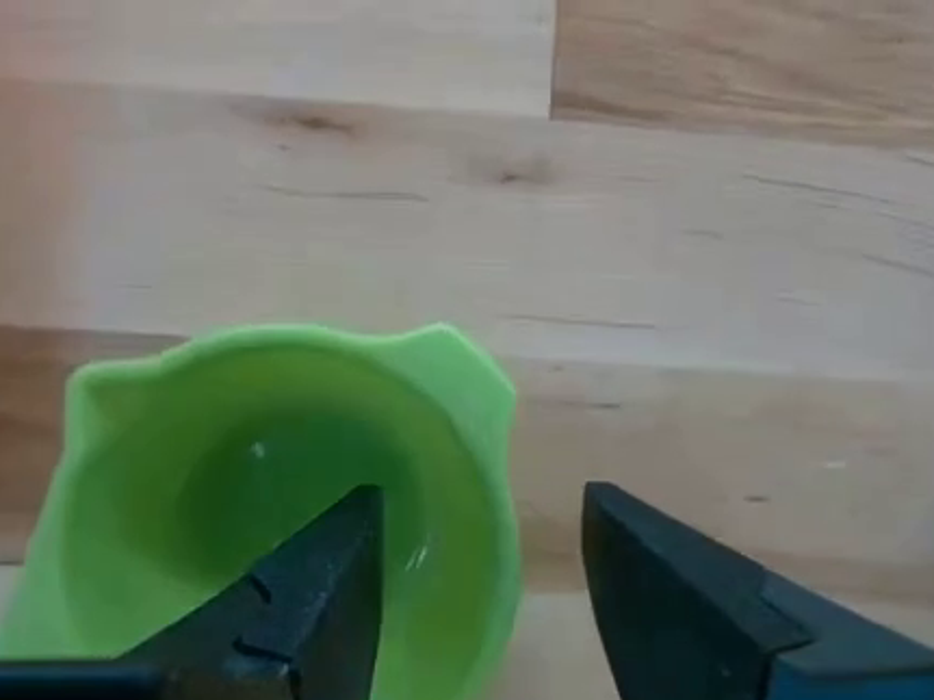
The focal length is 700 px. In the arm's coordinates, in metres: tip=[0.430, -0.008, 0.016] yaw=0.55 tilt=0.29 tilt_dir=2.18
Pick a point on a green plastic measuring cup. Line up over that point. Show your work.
Green plastic measuring cup: pixel (226, 432)
Spot straight below the gripper: (491, 512)
Offset right in the image ≈ -0.044 m
Offset up in the image ≈ 0.011 m
Image right, in the arm's axes = (cos(yaw), sin(yaw)) = (cos(0.55), sin(0.55)) = (0.853, 0.523)
Image up, in the arm's axes = (-sin(yaw), cos(yaw)) = (-0.523, 0.853)
Move = offset right × image right + offset up × image up = -0.044 × (0.853, 0.523) + 0.011 × (-0.523, 0.853) = (-0.043, -0.014) m
Goal = tip + move = (0.430, -0.008) + (-0.043, -0.014) = (0.387, -0.022) m
Distance to move = √((-0.043)² + (-0.014)²) = 0.045 m
Lined up to begin with (within 0.02 m)? 0.045 ≥ 0.02, so no
